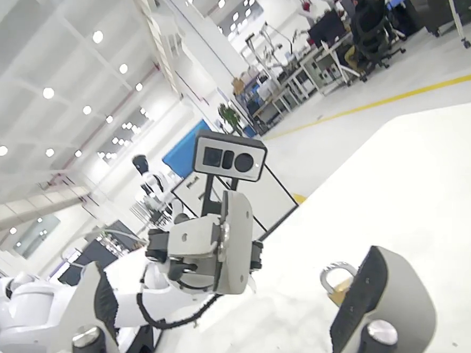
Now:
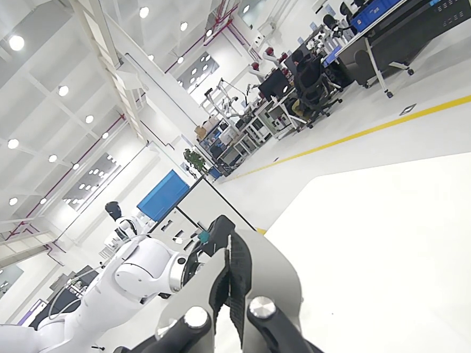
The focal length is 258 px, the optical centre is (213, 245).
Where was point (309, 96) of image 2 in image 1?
[367, 42]
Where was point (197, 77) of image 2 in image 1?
[238, 23]
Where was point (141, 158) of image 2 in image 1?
[174, 112]
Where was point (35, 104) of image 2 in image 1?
[66, 51]
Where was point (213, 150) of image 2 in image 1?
[250, 106]
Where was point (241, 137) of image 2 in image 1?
[282, 91]
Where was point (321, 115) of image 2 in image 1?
[378, 67]
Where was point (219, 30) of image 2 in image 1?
out of view
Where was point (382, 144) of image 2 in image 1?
[457, 102]
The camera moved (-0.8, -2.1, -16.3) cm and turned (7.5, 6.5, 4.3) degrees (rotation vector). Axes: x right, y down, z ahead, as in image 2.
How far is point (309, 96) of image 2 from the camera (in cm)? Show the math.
Same point in image 1: (367, 42)
Lens distortion: too large to triangulate
Depth by eye ≈ 406.5 cm
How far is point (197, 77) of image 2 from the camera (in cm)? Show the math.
Same point in image 1: (238, 23)
Lens distortion: too large to triangulate
Depth by eye ≈ 572.8 cm
